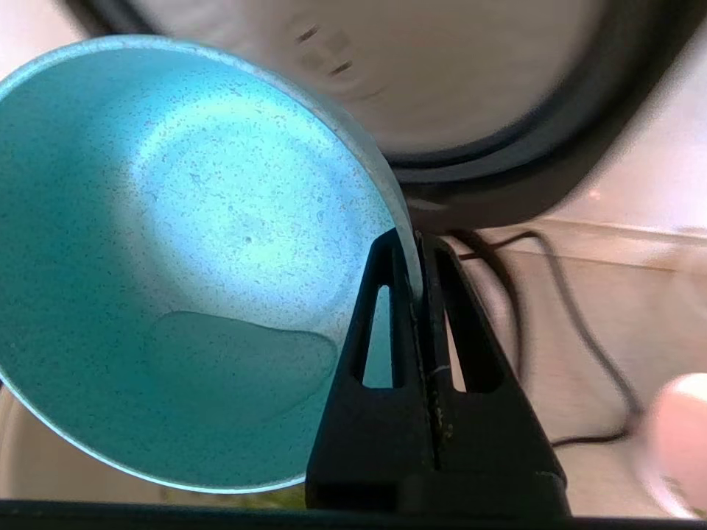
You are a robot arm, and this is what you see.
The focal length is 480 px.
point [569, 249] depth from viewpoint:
51.8 centimetres.
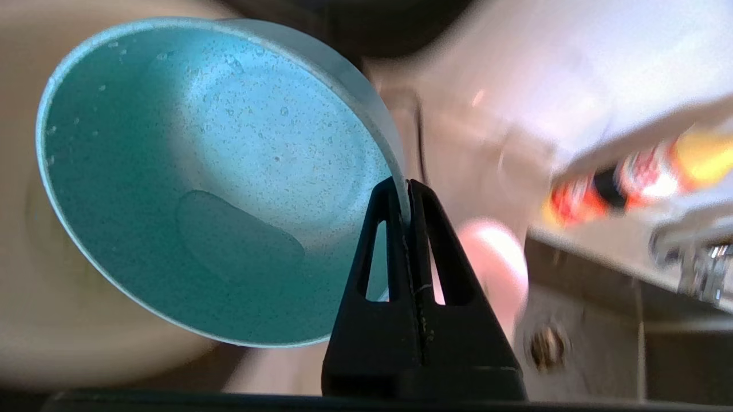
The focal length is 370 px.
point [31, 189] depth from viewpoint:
26.0 centimetres.
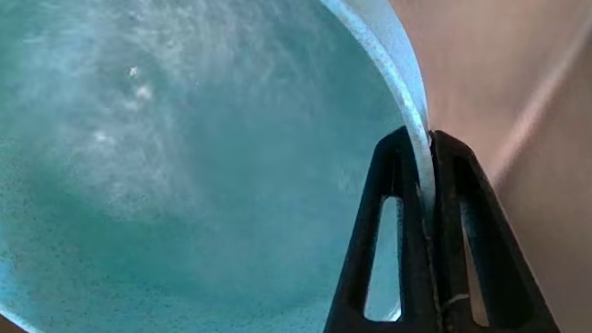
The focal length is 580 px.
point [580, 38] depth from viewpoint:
35.1 centimetres.
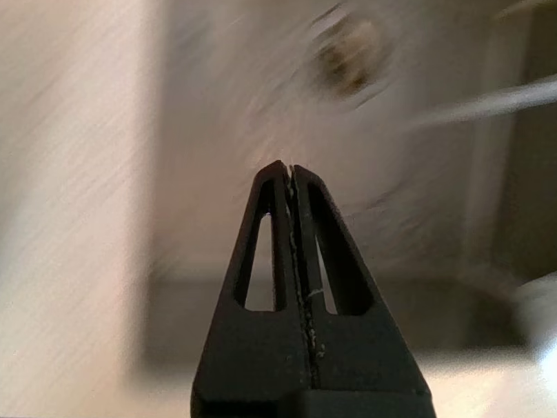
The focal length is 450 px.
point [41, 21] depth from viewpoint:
25.5 centimetres.
